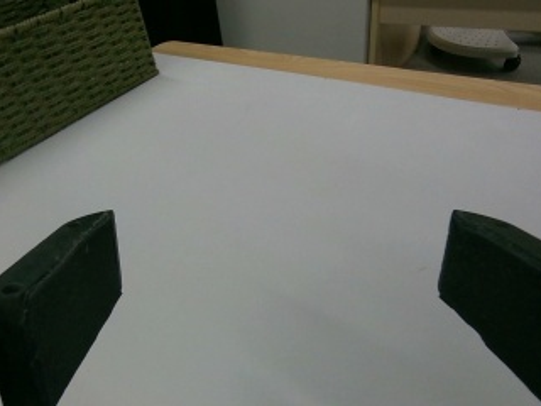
Along the camera's viewing axis, the point at column 244, row 161 is 34.0 cm out.
Of the point at column 421, row 337 and the point at column 440, row 51, the camera is closer to the point at column 421, row 337.
In this image, the point at column 254, row 132 is behind the point at column 203, row 212 by roughly 8.1 cm.
Looking at the point at column 408, row 92 and the point at column 355, row 320, what sits nearer the lens is the point at column 355, row 320.
